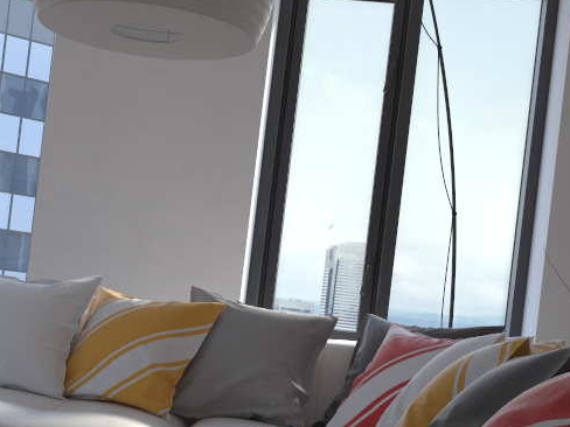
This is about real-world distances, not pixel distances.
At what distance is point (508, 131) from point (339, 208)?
888mm

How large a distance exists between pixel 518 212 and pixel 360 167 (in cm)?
78

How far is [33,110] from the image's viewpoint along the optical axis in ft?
17.3

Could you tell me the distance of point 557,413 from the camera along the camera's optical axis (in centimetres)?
141

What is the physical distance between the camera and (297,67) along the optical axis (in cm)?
518

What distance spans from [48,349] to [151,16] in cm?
151

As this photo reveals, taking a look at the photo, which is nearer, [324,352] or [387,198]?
[324,352]

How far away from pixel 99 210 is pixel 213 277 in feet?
2.00

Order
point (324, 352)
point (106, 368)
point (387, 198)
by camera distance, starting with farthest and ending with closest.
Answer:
point (387, 198)
point (324, 352)
point (106, 368)

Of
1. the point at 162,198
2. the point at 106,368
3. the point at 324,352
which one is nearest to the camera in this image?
the point at 106,368

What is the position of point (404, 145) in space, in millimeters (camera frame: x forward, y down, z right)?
(5048, -322, 565)

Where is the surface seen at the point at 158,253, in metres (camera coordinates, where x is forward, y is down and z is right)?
(4.71, 0.18, -0.58)

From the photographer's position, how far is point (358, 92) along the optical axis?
5208 mm

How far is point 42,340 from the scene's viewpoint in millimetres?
3489

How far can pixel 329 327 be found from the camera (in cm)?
370

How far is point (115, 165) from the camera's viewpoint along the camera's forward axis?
4.75 m

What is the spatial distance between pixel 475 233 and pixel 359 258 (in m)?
0.57

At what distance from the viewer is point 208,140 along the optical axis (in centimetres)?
475

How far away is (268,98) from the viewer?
501cm

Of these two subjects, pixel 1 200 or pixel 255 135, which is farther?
pixel 1 200

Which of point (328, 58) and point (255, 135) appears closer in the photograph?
point (255, 135)

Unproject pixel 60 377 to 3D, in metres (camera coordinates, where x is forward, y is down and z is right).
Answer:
(3.46, 0.56, -0.77)

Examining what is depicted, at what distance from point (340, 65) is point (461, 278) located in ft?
3.94
